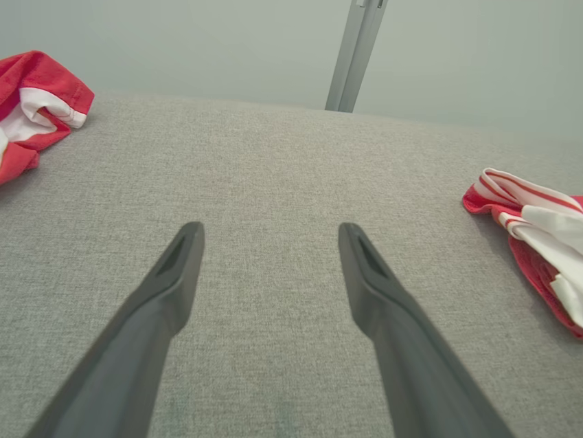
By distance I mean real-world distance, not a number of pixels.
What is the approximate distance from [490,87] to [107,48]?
0.778 m

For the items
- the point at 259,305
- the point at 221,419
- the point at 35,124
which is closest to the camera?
the point at 221,419

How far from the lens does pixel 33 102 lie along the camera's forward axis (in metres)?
0.237

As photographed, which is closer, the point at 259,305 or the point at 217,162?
the point at 259,305

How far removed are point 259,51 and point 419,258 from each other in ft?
1.741

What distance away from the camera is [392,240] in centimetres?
24.0

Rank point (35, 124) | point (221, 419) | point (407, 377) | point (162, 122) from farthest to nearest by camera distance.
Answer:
point (162, 122)
point (35, 124)
point (221, 419)
point (407, 377)

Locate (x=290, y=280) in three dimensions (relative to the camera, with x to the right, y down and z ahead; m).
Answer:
(-0.001, 0.036, 0.197)

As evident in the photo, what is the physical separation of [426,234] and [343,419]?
0.486ft

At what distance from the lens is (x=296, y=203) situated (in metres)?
0.250

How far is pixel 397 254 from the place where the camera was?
231 mm

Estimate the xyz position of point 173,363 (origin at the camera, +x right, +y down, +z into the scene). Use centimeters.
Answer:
(-5.4, 6.7, 15.0)

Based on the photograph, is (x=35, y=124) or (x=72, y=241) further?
(x=35, y=124)

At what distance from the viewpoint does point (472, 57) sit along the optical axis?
695 mm

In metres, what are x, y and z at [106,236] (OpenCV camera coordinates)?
(-0.110, 0.011, 0.190)

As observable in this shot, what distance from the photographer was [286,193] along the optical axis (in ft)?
0.840

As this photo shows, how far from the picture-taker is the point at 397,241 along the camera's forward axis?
24.0 centimetres

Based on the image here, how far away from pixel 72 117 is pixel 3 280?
0.160 m

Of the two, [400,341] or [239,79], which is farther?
[239,79]

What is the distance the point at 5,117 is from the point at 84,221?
12.8cm

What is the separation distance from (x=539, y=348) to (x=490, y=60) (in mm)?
698

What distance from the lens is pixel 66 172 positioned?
225 millimetres

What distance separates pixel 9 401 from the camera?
0.123 metres
